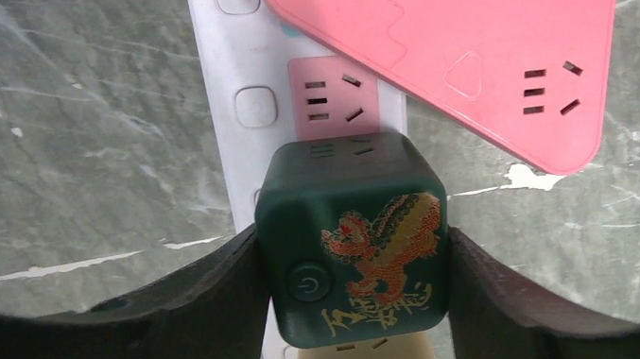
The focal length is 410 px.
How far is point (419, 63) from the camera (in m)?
0.132
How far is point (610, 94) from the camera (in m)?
0.209
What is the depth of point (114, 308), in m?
0.074
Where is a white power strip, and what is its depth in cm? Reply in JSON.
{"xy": [249, 47], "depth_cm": 15.3}
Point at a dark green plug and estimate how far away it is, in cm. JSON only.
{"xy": [352, 223], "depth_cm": 11.7}
